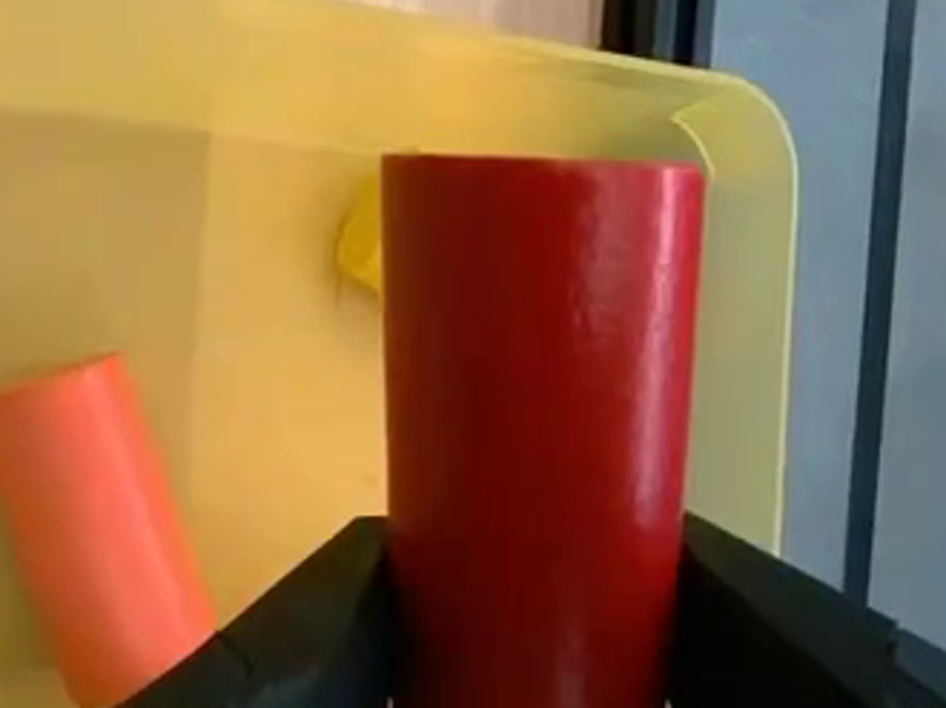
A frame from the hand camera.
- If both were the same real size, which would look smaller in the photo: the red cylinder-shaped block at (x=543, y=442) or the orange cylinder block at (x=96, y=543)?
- the orange cylinder block
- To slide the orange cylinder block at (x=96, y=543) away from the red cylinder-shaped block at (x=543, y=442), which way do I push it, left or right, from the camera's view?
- left
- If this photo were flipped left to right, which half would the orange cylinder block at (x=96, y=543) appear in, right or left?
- right
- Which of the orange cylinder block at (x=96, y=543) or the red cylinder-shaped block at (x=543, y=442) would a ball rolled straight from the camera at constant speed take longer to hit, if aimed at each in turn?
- the orange cylinder block
